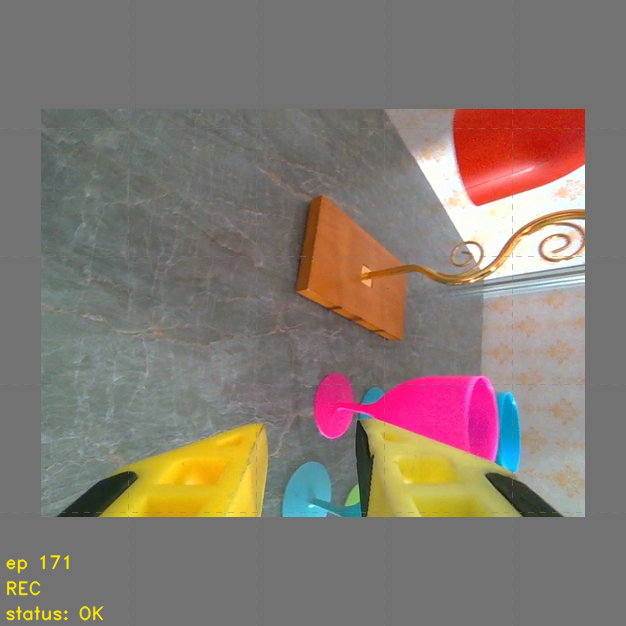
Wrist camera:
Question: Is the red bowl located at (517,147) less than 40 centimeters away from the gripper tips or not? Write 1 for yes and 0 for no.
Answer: 1

